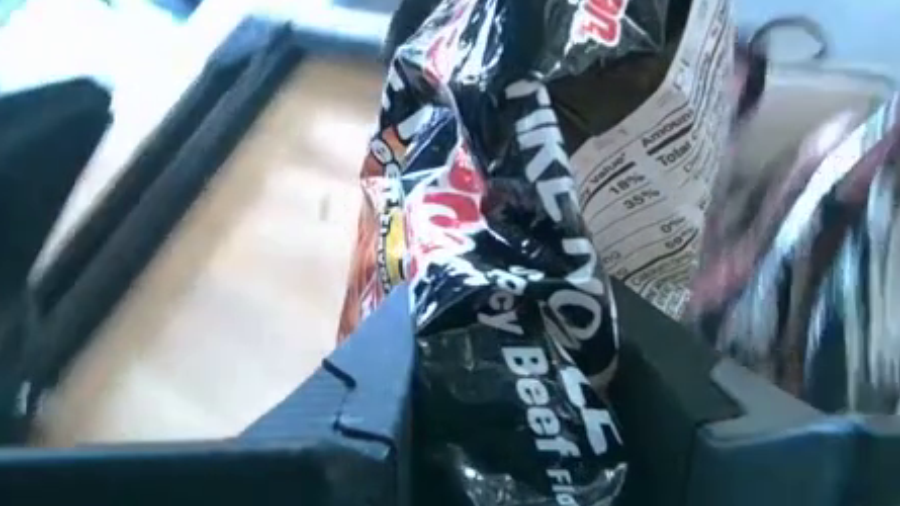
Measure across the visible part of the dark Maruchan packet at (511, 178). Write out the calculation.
Real size ≈ 5.9 cm
Edge pixels: (370, 144), (700, 225)
Size in pixels = √((700 − 370)² + (225 − 144)²) = 340 px
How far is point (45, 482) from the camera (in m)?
0.035
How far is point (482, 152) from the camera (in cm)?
8.6
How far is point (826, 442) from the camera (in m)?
0.042
